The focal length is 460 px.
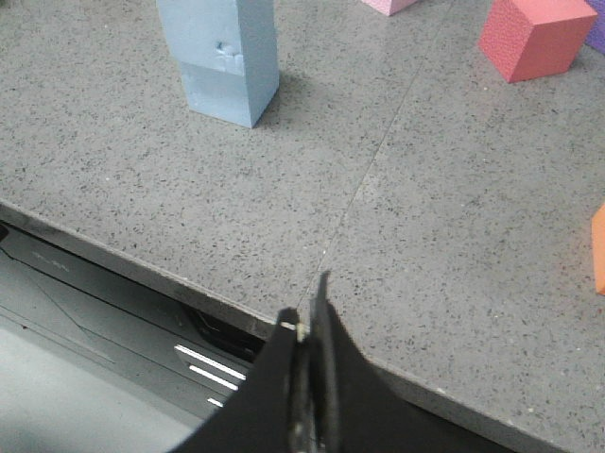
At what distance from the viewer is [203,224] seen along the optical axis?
33.3cm

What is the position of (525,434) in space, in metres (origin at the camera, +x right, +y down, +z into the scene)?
(0.124, 0.120, 0.258)

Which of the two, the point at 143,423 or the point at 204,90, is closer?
the point at 204,90

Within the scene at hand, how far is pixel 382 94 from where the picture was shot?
41.5 centimetres

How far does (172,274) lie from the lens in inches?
12.20

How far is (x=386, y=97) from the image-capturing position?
1.357 ft

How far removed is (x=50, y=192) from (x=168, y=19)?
15.4 cm

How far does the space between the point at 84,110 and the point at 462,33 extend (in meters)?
0.365

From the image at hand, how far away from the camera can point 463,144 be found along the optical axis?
1.249 ft

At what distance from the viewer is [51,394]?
112.2 cm

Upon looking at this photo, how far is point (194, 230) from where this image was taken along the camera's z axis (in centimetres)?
33.0

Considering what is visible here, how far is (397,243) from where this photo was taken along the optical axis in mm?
325

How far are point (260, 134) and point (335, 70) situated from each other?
0.349ft

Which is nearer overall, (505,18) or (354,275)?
(354,275)

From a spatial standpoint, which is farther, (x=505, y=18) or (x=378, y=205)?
(x=505, y=18)

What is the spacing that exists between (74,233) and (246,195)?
123mm

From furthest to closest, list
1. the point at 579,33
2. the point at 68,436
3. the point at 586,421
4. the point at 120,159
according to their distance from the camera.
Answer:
the point at 68,436
the point at 579,33
the point at 120,159
the point at 586,421

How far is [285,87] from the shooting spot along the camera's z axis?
420 millimetres

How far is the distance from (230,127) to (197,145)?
1.28 inches

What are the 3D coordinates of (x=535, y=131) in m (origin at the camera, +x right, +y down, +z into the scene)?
(0.196, -0.070, 0.390)

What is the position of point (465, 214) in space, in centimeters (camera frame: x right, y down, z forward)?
(12.1, -0.1, 34.0)

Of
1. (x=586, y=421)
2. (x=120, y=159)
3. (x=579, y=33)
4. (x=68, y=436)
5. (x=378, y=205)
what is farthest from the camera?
(x=68, y=436)
